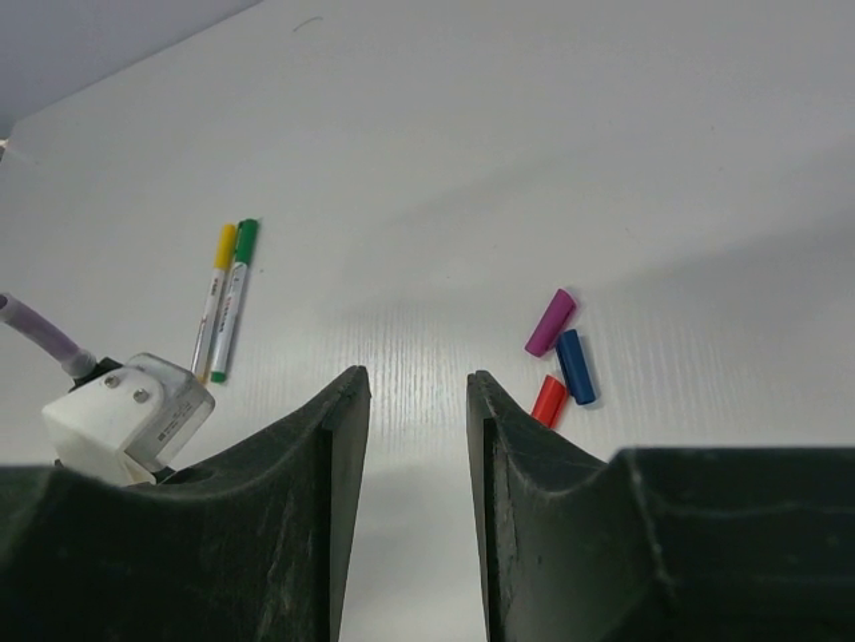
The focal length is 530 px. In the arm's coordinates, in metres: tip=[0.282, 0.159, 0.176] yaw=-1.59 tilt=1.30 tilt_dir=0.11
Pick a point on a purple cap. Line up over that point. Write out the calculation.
Purple cap: at (556, 317)
Spot straight below the gripper: (561, 450)
Offset right in the image ≈ 0.006 m
Offset up in the image ≈ 0.075 m
Image right, in the arm's axes = (cos(yaw), sin(yaw)) = (cos(-1.59), sin(-1.59)) = (-0.019, -1.000)
Image up, in the arm's axes = (-sin(yaw), cos(yaw)) = (1.000, -0.019)
Move = offset right × image right + offset up × image up = 0.006 × (-0.019, -1.000) + 0.075 × (1.000, -0.019) = (0.075, -0.007) m
Goal = tip + move = (0.282, 0.159) + (0.075, -0.007) = (0.357, 0.152) m
Length of the move = √(0.075² + (-0.007)²) = 0.075 m
Lined up already (within 0.02 m)? 0.075 ≥ 0.02, so no
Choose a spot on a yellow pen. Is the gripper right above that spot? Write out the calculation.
Yellow pen: at (227, 237)
Spot straight below the gripper: (561, 450)
Offset right in the image ≈ -0.264 m
Offset up in the image ≈ 0.191 m
Image right, in the arm's axes = (cos(yaw), sin(yaw)) = (cos(-1.59), sin(-1.59)) = (-0.019, -1.000)
Image up, in the arm's axes = (-sin(yaw), cos(yaw)) = (1.000, -0.019)
Move = offset right × image right + offset up × image up = -0.264 × (-0.019, -1.000) + 0.191 × (1.000, -0.019) = (0.196, 0.260) m
Goal = tip + move = (0.282, 0.159) + (0.196, 0.260) = (0.478, 0.419) m
Length of the move = √(0.196² + 0.260²) = 0.326 m
Lined up (within 0.02 m)? 0.326 ≥ 0.02, so no
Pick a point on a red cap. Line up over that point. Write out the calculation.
Red cap: at (551, 401)
Spot straight below the gripper: (561, 450)
Offset right in the image ≈ -0.001 m
Offset up in the image ≈ 0.026 m
Image right, in the arm's axes = (cos(yaw), sin(yaw)) = (cos(-1.59), sin(-1.59)) = (-0.019, -1.000)
Image up, in the arm's axes = (-sin(yaw), cos(yaw)) = (1.000, -0.019)
Move = offset right × image right + offset up × image up = -0.001 × (-0.019, -1.000) + 0.026 × (1.000, -0.019) = (0.026, 0.001) m
Goal = tip + move = (0.282, 0.159) + (0.026, 0.001) = (0.308, 0.160) m
Length of the move = √(0.026² + 0.001²) = 0.026 m
Lined up already (within 0.02 m)? 0.026 ≥ 0.02, so no
